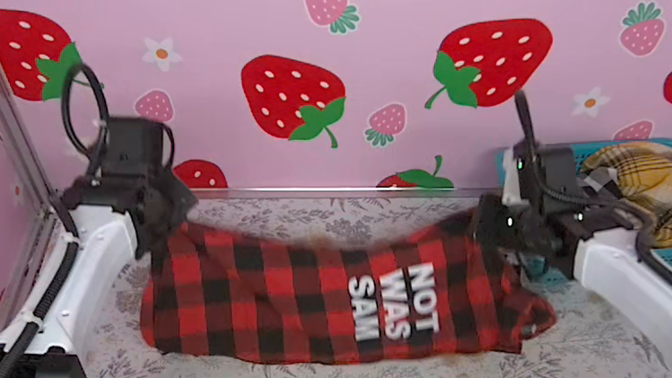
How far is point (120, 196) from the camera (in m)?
0.645
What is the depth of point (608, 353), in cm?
102.3
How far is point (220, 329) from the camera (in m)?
0.971
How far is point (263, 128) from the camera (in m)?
1.166
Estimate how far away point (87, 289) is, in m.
0.560
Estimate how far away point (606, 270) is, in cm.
63.8
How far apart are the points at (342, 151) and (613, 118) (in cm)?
47.9
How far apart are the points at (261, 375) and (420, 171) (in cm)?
50.6
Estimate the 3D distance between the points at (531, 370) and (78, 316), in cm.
70.2
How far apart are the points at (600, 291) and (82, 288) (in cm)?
49.4
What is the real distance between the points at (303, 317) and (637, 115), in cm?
69.7
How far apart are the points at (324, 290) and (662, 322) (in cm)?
45.8
